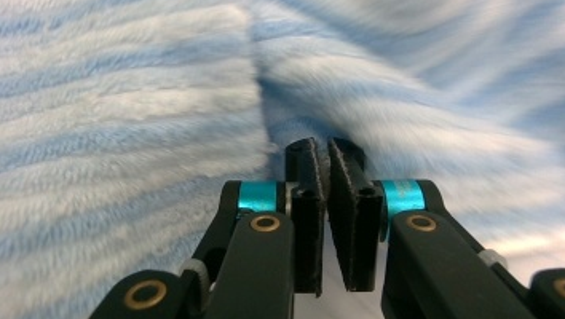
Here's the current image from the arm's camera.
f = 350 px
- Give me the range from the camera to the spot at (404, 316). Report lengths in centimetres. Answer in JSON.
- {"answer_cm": 6.9}
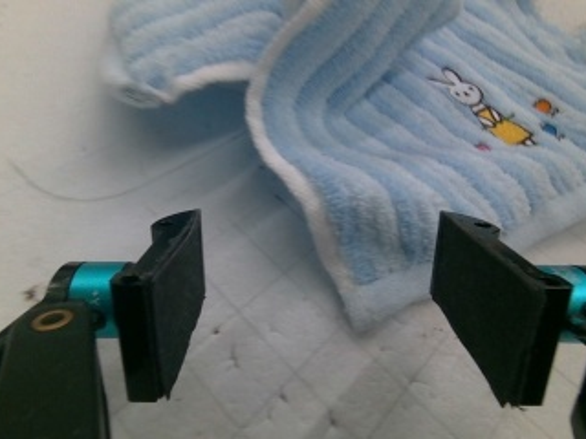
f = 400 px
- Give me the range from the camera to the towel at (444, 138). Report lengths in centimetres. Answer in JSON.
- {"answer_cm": 18.2}
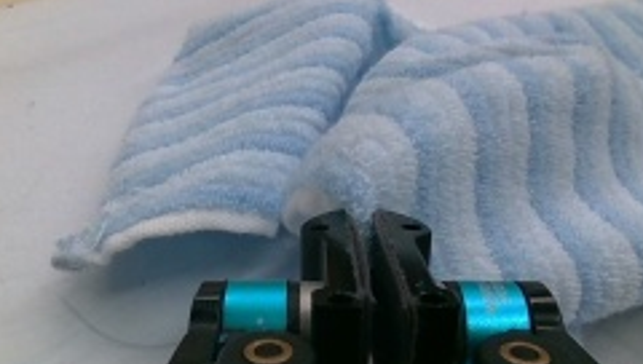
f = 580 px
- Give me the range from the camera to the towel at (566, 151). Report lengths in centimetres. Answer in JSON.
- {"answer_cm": 15.9}
